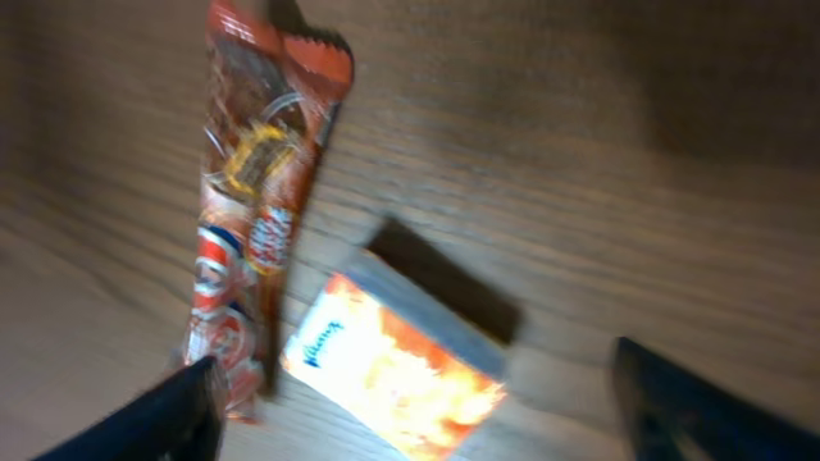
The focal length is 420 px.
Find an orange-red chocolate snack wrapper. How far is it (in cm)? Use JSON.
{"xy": [279, 72], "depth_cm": 14.7}
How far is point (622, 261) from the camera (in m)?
0.148
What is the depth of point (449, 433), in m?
0.154
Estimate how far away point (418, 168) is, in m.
0.159
